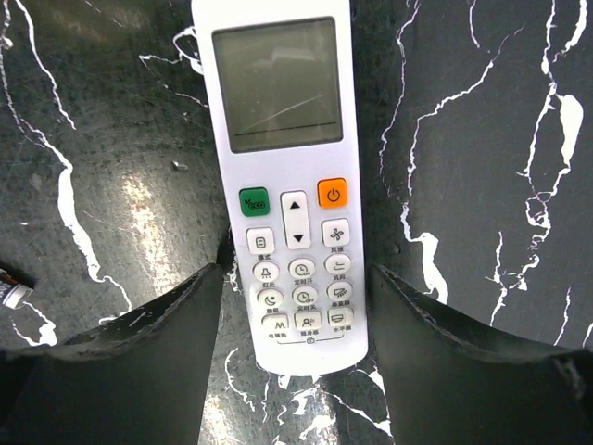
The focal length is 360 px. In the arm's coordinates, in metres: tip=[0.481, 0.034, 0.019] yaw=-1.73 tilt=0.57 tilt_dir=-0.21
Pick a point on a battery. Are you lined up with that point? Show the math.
Battery: pixel (13, 291)
Going straight down, the gripper lands at: (295, 273)
Error right in the image ≈ -0.114 m
Error up in the image ≈ -0.006 m
Image right, in the arm's axes = (cos(yaw), sin(yaw)) = (cos(-1.73), sin(-1.73)) = (-0.159, -0.987)
Image up, in the arm's axes = (-sin(yaw), cos(yaw)) = (0.987, -0.159)
Move = error right * image right + error up * image up = -0.114 * (-0.159, -0.987) + (-0.006) * (0.987, -0.159) = (0.012, 0.113) m
Goal = tip + move = (0.481, 0.034) + (0.012, 0.113) = (0.493, 0.147) m
Length of the move = sqrt(0.012^2 + 0.113^2) = 0.114 m
Lined up (within 0.02 m)? 0.114 >= 0.02, so no
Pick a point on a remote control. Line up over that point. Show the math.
Remote control: pixel (276, 57)
Going straight down, the gripper lands at: (295, 273)
Error right in the image ≈ -0.005 m
Error up in the image ≈ 0.078 m
Image right, in the arm's axes = (cos(yaw), sin(yaw)) = (cos(-1.73), sin(-1.73)) = (-0.159, -0.987)
Image up, in the arm's axes = (-sin(yaw), cos(yaw)) = (0.987, -0.159)
Move = error right * image right + error up * image up = -0.005 * (-0.159, -0.987) + 0.078 * (0.987, -0.159) = (0.078, -0.007) m
Goal = tip + move = (0.481, 0.034) + (0.078, -0.007) = (0.559, 0.027) m
Length of the move = sqrt(0.078^2 + (-0.007)^2) = 0.078 m
Lined up to begin with (within 0.02 m)? 0.078 >= 0.02, so no
